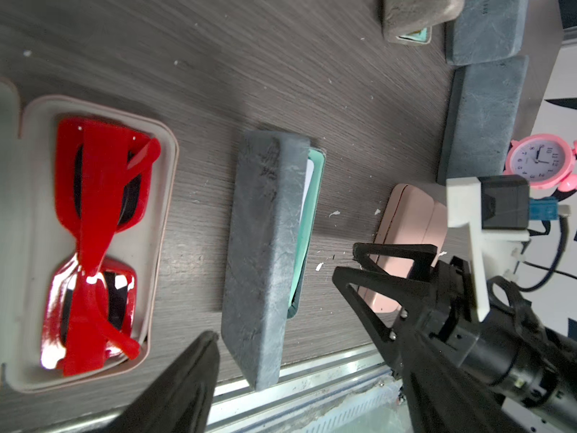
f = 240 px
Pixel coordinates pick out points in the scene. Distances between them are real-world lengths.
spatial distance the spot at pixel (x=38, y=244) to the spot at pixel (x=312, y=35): 23.8 cm.
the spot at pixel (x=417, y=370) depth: 7.5 cm.
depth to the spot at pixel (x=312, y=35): 20.6 cm.
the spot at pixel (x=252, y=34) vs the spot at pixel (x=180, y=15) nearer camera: The spot at pixel (x=180, y=15).
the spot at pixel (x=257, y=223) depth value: 15.4 cm.
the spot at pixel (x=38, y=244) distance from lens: 14.9 cm.
